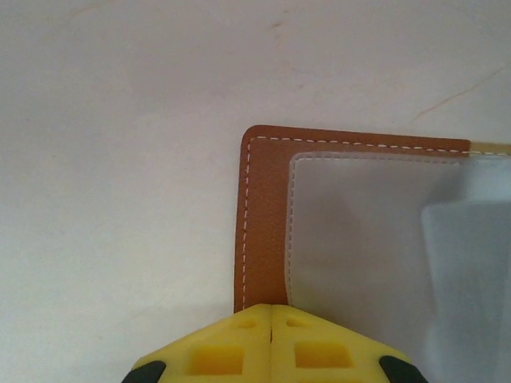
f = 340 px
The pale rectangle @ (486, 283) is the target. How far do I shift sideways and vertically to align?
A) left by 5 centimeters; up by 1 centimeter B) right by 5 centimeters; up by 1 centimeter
B
